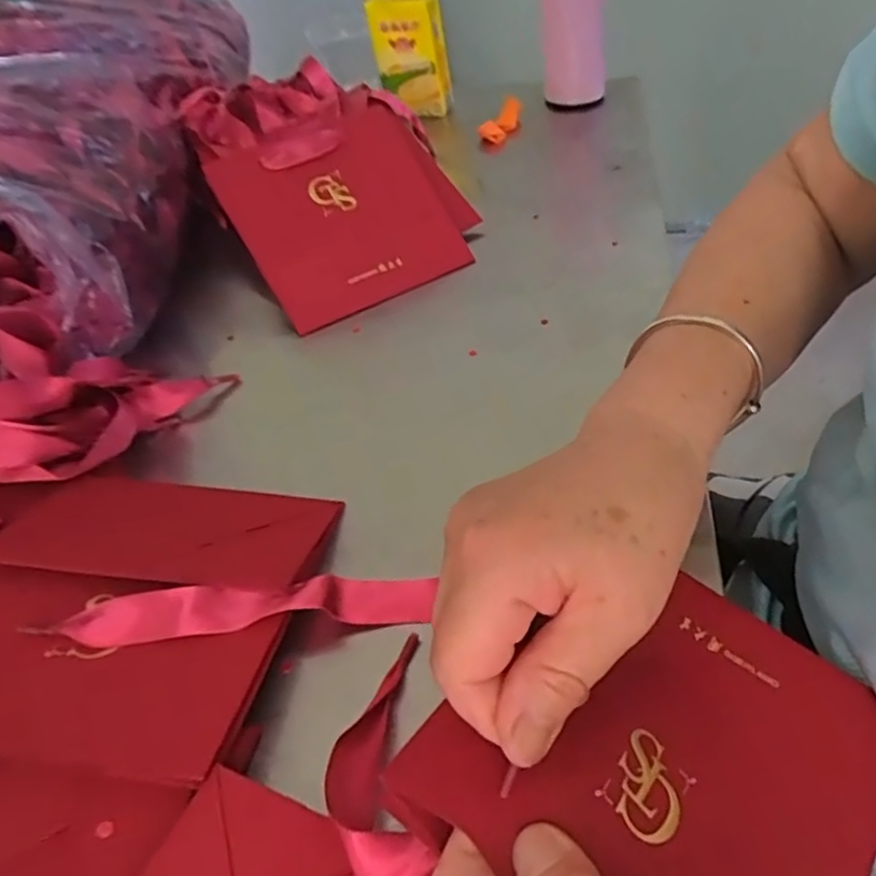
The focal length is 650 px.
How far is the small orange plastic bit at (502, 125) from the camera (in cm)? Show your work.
Edge pixels: (521, 103), (482, 144)
True size ~ 5.8 cm
Size in pixels = sqrt((521 - 482)**2 + (144 - 103)**2) = 57 px
Depth = focal length * true size / size in pixels = 650 * 5.8 / 57 = 66.1 cm
